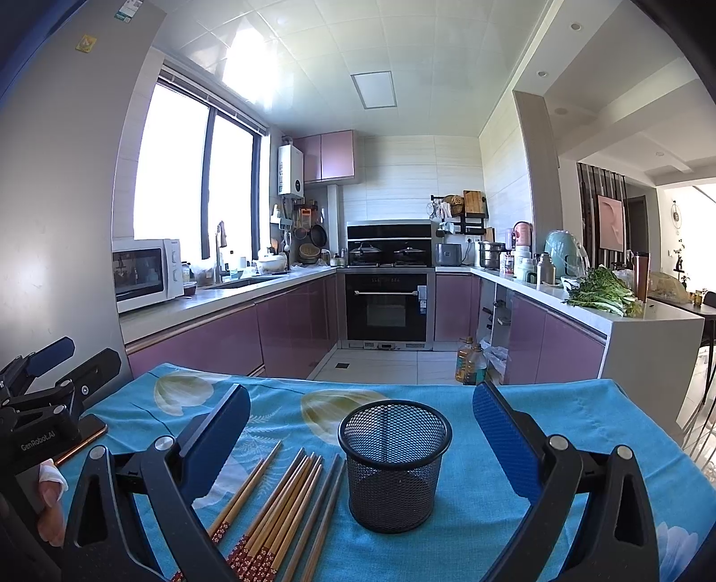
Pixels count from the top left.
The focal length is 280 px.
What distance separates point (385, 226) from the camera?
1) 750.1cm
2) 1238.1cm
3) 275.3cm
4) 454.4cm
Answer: 3) 275.3cm
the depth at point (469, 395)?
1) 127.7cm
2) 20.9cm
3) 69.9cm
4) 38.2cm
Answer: 4) 38.2cm
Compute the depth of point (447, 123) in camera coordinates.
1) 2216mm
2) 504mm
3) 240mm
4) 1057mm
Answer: 1) 2216mm
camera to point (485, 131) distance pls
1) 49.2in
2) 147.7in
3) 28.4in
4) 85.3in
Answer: 4) 85.3in
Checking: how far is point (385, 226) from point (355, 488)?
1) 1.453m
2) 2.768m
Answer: 2) 2.768m
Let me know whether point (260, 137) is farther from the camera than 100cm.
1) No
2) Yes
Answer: 2) Yes
